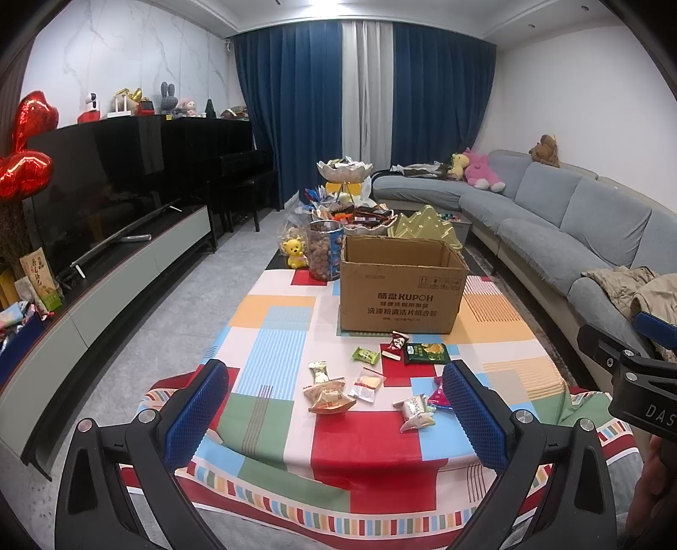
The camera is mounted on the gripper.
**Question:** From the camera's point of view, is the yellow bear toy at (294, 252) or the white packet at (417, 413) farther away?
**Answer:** yellow bear toy

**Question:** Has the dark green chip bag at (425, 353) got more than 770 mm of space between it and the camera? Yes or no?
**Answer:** no

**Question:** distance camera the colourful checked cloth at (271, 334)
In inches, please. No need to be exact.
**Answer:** 21

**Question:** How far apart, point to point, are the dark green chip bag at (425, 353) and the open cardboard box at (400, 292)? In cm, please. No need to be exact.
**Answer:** 12

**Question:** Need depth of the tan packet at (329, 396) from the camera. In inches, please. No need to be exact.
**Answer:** 14

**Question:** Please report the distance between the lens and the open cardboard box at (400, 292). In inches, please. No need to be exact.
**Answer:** 18

